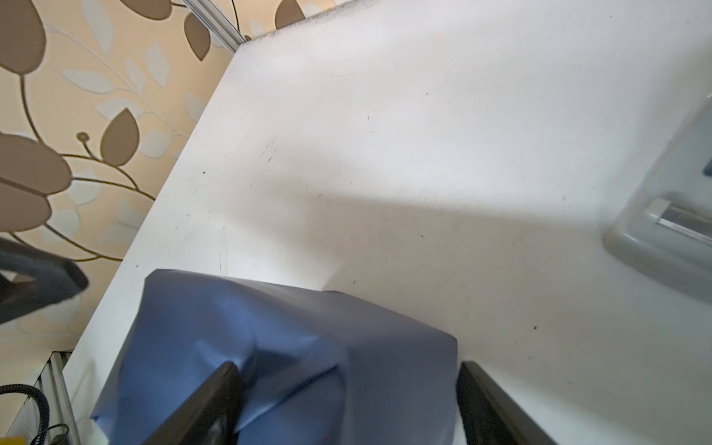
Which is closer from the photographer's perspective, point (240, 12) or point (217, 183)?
point (217, 183)

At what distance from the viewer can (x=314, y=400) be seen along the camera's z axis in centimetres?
7.9

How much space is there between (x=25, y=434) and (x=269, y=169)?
1.932ft

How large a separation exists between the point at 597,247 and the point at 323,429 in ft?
0.60

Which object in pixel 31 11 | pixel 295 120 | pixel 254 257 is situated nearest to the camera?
pixel 254 257

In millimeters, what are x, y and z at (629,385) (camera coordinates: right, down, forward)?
(137, 77, 142)

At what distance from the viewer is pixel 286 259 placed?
299 mm

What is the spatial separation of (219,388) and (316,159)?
0.931 feet

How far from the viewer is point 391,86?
1.030ft

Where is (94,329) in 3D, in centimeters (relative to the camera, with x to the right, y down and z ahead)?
(-46.1, 17.6, 47.8)

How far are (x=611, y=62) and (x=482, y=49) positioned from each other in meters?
0.10

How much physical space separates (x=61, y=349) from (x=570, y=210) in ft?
2.77

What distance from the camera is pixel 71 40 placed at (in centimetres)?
47.7

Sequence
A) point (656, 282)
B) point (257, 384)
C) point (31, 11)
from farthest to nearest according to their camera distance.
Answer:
1. point (31, 11)
2. point (656, 282)
3. point (257, 384)

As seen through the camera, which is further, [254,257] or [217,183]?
[217,183]

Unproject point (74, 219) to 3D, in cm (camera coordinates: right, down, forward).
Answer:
(-54.3, -0.6, 52.0)

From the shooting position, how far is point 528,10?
25.7 cm

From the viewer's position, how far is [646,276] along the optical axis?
15.3 centimetres

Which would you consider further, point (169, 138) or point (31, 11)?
point (169, 138)

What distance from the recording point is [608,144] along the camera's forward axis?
0.18 m

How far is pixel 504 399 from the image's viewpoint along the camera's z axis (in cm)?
8.0

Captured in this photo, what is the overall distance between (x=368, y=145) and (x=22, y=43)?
607 millimetres

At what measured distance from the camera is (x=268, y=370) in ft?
0.29
